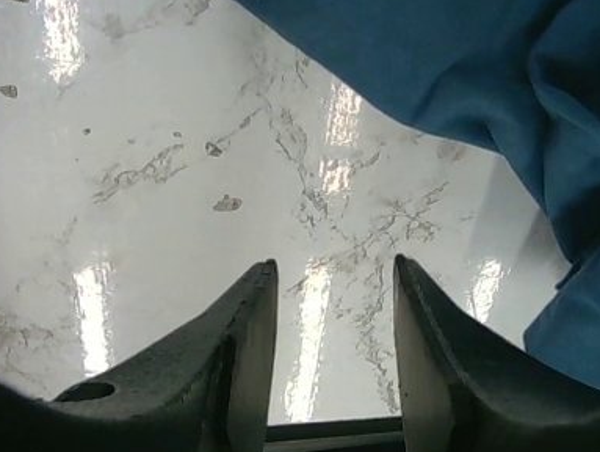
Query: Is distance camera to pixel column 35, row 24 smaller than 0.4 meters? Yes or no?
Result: Yes
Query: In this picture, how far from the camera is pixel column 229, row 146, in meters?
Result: Maybe 0.232 meters.
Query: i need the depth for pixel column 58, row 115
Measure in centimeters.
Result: Its depth is about 21.5 centimeters.
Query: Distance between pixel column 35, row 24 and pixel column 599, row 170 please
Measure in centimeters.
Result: roughly 19.6 centimeters
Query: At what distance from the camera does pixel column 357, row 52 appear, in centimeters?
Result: Maybe 19.1 centimeters.
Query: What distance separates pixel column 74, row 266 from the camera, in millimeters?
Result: Estimated at 253 millimeters.
